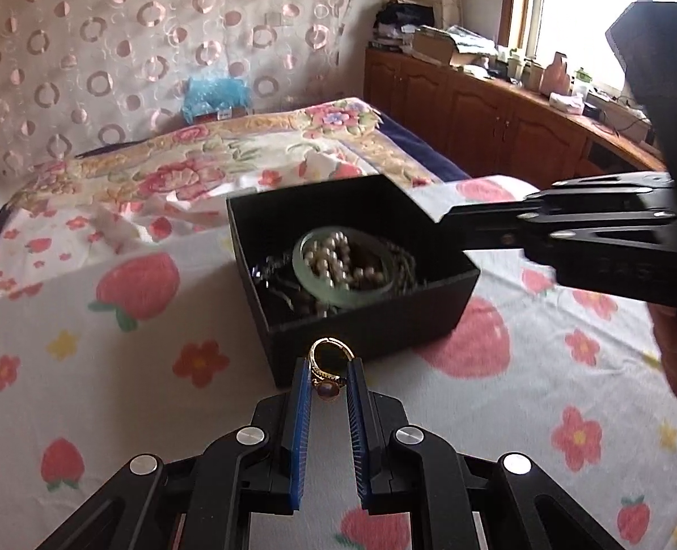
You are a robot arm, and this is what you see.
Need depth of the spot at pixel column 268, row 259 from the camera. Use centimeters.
I'd say 25.6 cm.

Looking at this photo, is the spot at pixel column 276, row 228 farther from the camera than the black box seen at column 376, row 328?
yep

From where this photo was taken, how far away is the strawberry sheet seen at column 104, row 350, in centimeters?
Looks like 19.9 cm.

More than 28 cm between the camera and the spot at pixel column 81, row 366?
nope

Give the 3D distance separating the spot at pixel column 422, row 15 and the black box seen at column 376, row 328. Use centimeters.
Best guess: 221.5 cm.

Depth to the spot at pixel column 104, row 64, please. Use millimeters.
It's roughly 1257 mm from the lens.

